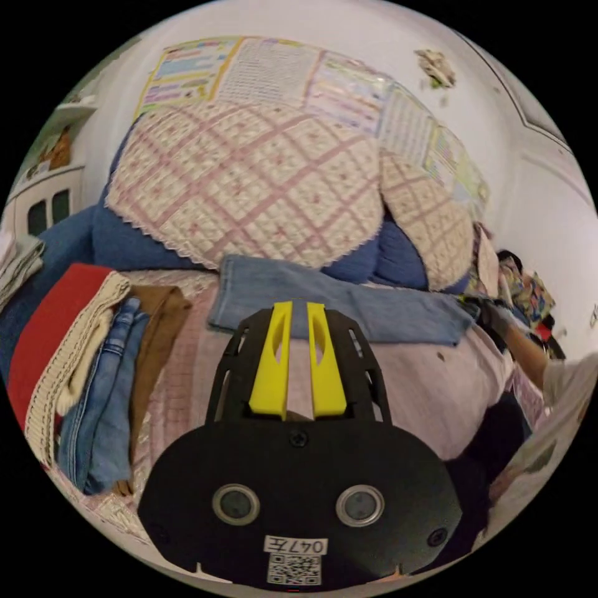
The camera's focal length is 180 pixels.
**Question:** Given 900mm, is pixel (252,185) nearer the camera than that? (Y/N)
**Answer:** Y

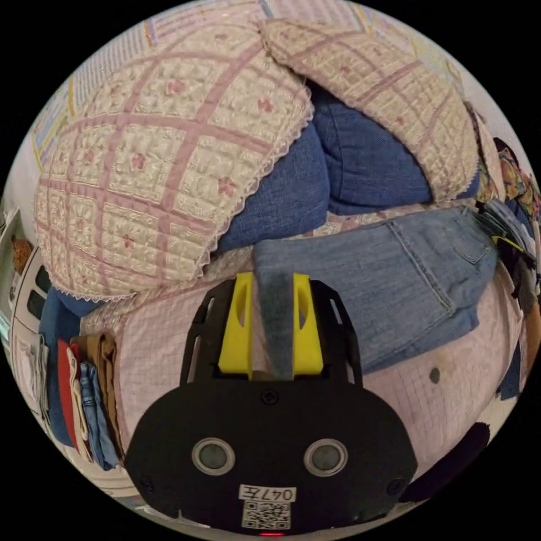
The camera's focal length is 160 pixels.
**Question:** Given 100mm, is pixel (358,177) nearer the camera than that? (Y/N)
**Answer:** N

